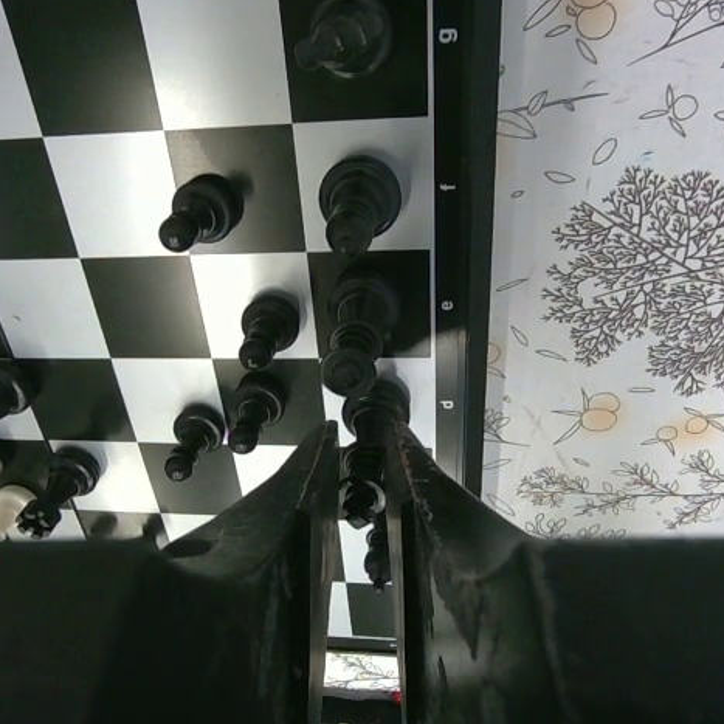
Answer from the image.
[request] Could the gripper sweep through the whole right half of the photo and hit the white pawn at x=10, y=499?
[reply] no
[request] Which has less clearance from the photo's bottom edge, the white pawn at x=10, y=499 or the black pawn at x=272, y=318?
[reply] the white pawn
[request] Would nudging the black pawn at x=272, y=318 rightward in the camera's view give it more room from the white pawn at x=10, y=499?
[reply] yes
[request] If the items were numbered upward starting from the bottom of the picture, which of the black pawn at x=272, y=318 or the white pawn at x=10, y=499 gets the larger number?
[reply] the black pawn
